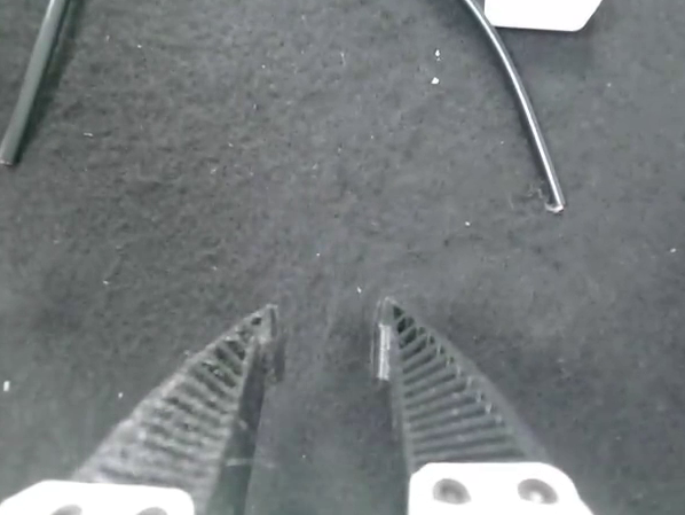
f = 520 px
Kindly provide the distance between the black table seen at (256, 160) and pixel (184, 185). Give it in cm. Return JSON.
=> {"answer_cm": 2.3}
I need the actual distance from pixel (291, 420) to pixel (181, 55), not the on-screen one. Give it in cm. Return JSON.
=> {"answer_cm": 11.5}
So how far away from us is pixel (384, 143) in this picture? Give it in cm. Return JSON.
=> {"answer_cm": 15.7}
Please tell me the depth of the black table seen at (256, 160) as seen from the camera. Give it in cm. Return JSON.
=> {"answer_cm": 15.6}
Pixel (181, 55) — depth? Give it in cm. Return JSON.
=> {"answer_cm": 16.0}
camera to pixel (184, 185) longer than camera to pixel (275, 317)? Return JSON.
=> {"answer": true}
